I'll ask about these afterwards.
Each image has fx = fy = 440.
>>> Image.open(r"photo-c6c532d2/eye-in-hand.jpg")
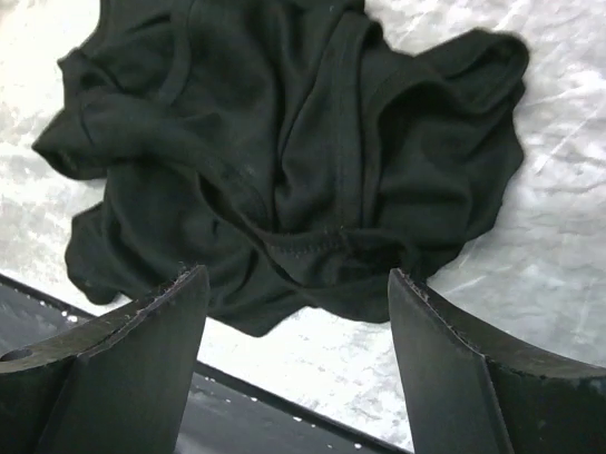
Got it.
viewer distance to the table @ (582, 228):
248 mm
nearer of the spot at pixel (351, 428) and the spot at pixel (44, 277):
the spot at pixel (351, 428)
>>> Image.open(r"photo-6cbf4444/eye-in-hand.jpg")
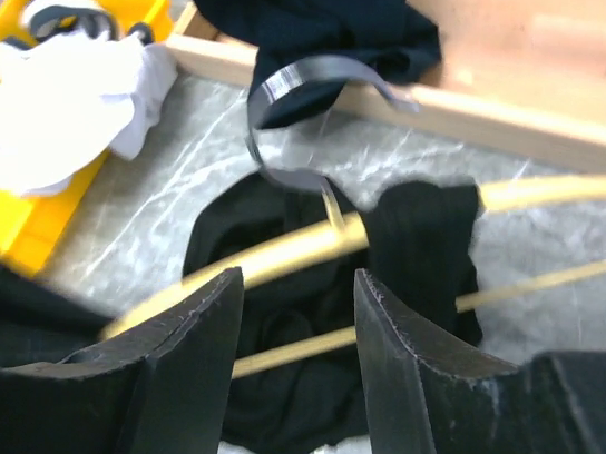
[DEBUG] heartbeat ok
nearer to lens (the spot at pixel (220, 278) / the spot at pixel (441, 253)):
the spot at pixel (220, 278)
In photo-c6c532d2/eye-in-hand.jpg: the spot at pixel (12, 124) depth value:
330 mm
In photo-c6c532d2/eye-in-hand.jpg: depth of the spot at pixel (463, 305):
262 mm
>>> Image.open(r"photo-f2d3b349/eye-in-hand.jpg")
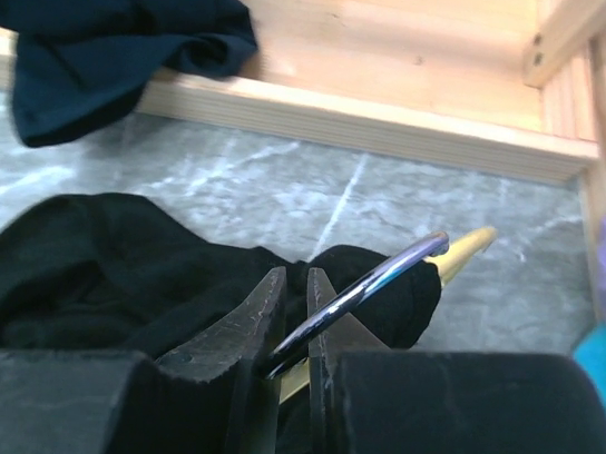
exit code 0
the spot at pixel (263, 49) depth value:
393 mm
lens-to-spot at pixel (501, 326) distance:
341 mm
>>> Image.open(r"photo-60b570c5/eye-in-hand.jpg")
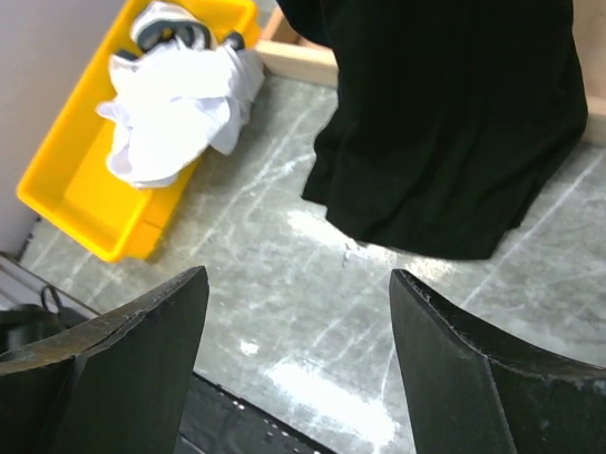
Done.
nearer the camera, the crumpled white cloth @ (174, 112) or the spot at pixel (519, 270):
the spot at pixel (519, 270)
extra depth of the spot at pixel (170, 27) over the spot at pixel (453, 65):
270 mm
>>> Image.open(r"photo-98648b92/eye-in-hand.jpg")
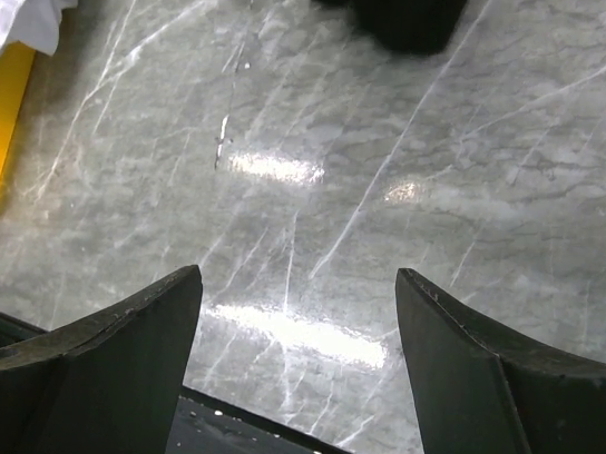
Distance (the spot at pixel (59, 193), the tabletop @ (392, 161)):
314 mm
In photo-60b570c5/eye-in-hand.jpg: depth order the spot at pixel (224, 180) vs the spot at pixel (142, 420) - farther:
the spot at pixel (224, 180)
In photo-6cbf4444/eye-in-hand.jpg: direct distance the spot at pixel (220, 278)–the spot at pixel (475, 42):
417 mm
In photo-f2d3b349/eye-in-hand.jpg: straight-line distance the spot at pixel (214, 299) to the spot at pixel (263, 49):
235 mm
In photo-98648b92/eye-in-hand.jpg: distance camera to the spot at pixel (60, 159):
417 mm
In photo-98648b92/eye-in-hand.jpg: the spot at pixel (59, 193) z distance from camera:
414 mm
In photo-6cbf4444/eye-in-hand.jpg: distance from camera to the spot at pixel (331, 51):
393 mm
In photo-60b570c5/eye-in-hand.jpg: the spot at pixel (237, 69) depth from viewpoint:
515 mm
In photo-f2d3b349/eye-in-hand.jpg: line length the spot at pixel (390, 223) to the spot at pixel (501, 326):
119 mm
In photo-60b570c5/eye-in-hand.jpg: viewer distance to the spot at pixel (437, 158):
424 mm
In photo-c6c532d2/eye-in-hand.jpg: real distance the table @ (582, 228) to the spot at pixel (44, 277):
362 mm
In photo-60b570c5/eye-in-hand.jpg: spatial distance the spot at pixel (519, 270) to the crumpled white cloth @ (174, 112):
399 mm
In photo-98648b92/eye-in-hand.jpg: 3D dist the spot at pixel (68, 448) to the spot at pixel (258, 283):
249 mm
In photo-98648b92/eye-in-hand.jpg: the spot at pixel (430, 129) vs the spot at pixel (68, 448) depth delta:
211 mm
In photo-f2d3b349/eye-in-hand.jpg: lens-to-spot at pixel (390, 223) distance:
359 mm
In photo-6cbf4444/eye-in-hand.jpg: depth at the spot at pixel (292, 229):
408 mm
